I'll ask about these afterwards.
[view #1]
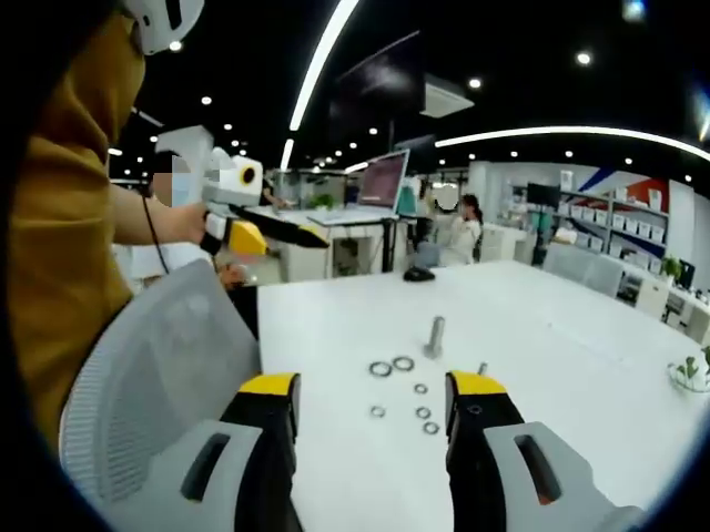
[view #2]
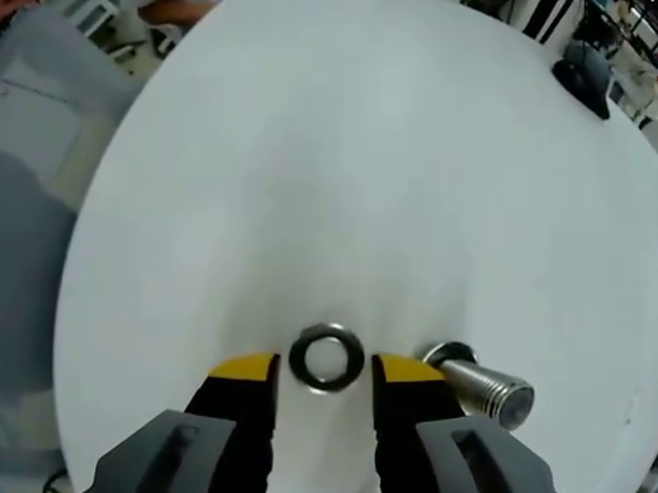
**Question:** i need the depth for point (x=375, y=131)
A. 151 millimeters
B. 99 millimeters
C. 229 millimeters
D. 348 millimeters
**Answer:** A

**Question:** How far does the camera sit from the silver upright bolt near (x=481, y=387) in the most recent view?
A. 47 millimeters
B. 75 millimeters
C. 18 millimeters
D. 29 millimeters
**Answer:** B

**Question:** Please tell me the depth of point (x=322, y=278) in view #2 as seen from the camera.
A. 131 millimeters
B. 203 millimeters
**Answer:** A

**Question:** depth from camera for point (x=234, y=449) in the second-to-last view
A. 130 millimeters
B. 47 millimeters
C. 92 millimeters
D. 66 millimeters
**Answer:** B

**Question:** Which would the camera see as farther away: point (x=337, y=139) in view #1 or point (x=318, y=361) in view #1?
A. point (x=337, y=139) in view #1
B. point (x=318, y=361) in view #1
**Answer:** A

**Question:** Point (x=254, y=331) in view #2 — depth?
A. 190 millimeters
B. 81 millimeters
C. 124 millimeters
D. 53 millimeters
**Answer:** C

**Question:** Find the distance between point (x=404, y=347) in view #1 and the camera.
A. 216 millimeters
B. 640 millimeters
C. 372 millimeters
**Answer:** C

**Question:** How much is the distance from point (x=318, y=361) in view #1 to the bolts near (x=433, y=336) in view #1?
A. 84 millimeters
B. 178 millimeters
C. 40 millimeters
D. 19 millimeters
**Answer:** B

